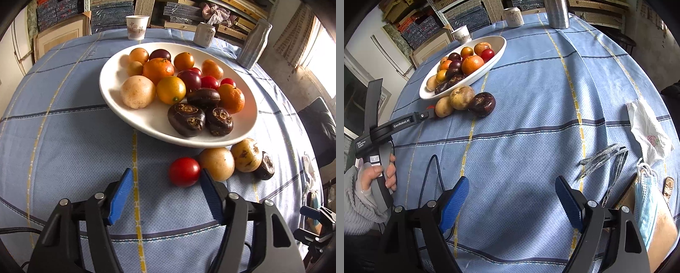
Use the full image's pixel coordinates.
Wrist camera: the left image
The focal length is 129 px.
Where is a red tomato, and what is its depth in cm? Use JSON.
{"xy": [184, 171], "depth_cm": 10.9}
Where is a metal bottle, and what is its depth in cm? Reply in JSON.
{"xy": [254, 46], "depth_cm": 26.5}
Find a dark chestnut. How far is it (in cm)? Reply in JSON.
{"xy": [266, 166], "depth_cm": 13.4}
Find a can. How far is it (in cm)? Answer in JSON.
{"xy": [205, 35], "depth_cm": 30.8}
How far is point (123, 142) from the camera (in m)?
0.143
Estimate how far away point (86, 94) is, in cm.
17.0
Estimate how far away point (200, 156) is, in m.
0.128
